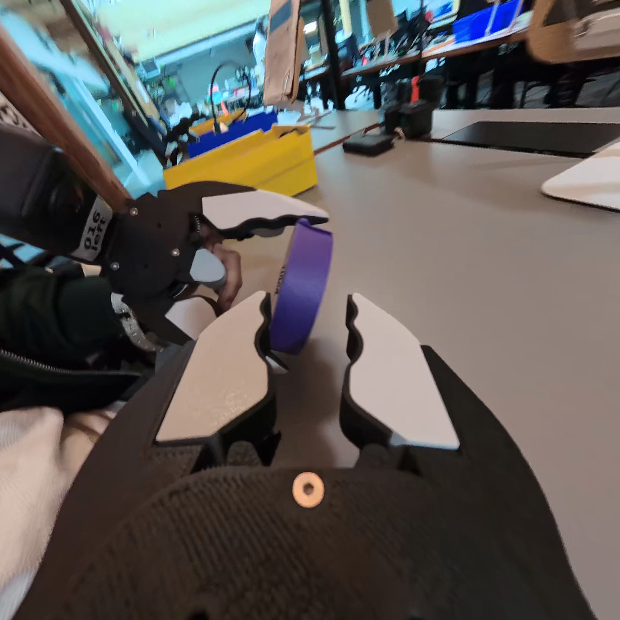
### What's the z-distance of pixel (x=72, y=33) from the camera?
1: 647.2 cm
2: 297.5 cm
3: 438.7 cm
3

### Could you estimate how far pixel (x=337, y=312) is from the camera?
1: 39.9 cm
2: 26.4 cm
2

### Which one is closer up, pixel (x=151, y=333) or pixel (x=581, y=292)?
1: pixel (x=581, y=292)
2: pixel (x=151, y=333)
1

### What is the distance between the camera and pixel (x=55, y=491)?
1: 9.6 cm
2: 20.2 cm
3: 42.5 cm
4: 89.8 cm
2

